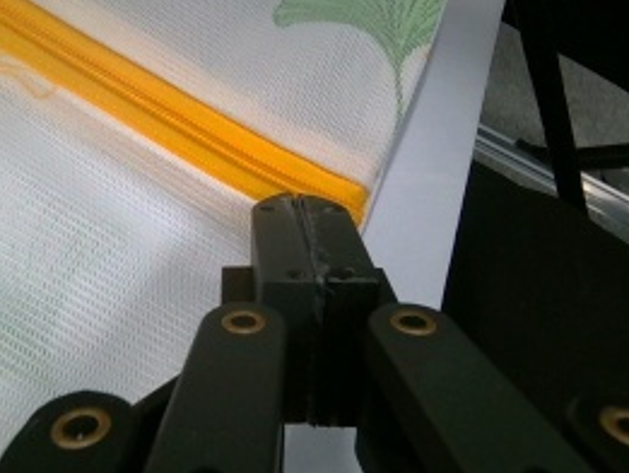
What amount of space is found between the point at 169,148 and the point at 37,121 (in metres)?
0.028

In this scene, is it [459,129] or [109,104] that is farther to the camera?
[459,129]

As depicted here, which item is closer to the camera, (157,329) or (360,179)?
(157,329)

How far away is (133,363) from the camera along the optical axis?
90 millimetres

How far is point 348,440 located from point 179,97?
0.083 meters

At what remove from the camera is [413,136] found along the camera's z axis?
14.6cm

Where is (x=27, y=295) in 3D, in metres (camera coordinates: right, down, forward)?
(-0.052, 0.011, 0.088)

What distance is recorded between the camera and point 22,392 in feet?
0.267

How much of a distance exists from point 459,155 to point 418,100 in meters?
0.020

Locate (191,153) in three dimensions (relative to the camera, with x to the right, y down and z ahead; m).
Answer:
(-0.028, -0.019, 0.115)

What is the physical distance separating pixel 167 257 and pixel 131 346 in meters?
0.019

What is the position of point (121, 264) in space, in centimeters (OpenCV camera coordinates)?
(-3.7, 0.5, 9.7)

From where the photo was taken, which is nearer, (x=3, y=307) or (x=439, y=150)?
(x=3, y=307)

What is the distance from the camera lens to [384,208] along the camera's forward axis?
0.430ft

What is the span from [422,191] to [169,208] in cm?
6.6

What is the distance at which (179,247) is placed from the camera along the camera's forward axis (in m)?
0.104

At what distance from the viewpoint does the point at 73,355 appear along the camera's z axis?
0.087 m

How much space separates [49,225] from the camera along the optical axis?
0.312 ft

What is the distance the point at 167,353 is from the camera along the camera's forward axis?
0.094 metres

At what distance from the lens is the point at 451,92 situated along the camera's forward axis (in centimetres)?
16.1
